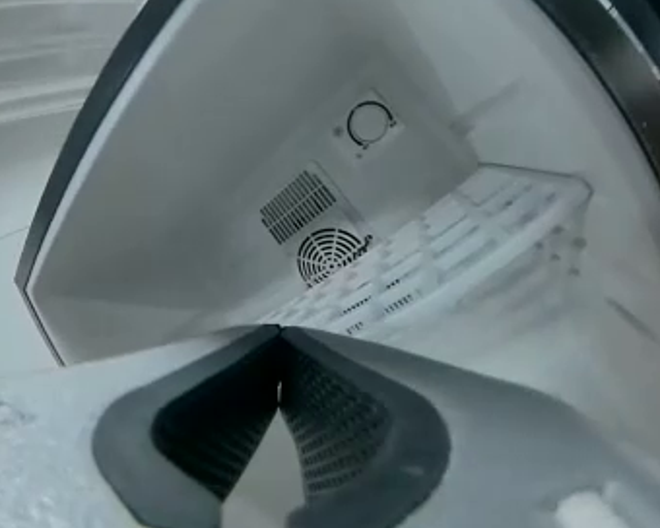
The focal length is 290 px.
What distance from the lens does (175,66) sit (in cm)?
10.1

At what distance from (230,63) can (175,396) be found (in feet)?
0.49

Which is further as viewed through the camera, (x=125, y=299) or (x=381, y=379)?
(x=125, y=299)

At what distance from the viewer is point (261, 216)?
0.33 m

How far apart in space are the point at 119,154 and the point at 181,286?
254mm

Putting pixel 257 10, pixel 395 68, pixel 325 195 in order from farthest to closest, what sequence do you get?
pixel 325 195 → pixel 395 68 → pixel 257 10

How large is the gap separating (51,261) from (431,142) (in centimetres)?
34.5

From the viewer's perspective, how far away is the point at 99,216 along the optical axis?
0.17 meters

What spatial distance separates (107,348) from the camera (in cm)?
24.6

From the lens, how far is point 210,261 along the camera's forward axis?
378mm

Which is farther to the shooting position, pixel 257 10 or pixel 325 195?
pixel 325 195

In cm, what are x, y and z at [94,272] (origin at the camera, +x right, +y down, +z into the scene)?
(-23.2, 2.1, 24.4)

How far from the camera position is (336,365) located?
0.09 metres

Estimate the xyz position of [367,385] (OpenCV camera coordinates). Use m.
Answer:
(0.010, 0.031, 0.077)

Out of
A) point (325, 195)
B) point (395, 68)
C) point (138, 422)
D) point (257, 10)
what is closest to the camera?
point (138, 422)

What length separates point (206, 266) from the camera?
0.38 metres

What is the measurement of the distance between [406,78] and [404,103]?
0.083ft

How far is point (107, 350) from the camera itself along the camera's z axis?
0.807 ft

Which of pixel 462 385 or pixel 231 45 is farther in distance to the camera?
pixel 231 45

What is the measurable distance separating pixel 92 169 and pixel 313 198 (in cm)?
21.7

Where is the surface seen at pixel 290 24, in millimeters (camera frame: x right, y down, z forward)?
(-19, -125, 120)

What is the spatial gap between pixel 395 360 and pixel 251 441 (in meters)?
0.06

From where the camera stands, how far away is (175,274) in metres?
0.35
